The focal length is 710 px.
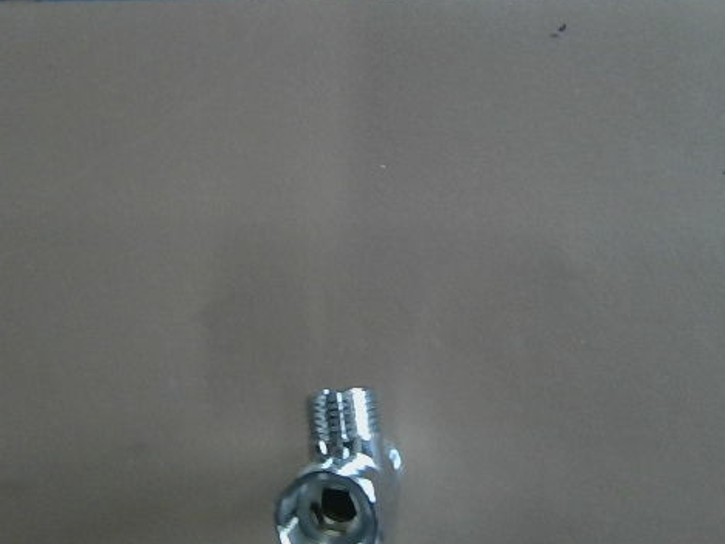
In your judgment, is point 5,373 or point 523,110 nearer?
point 523,110

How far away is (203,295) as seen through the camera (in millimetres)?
235

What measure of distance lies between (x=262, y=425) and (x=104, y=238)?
82 millimetres

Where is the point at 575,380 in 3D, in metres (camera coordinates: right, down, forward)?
(0.064, 0.033, 0.214)

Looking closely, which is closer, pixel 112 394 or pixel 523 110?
pixel 523 110

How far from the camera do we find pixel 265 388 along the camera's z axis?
230mm

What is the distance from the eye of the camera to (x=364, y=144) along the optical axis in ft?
0.745

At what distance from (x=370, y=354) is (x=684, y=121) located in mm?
119

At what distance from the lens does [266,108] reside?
0.233 m

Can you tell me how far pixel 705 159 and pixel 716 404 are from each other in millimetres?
72

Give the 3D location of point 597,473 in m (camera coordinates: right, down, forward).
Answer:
(0.070, 0.060, 0.212)

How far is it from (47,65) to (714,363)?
0.777ft

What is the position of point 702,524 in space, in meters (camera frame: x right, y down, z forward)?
(0.099, 0.073, 0.207)

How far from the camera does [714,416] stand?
0.207 m

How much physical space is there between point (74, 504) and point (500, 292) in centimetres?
15.5

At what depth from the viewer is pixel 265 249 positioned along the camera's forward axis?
232 millimetres

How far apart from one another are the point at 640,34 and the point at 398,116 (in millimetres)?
78

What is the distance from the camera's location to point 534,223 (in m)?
0.217

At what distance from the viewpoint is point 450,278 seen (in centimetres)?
22.1

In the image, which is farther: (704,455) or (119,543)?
(119,543)

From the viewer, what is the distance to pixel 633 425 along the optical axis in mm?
211
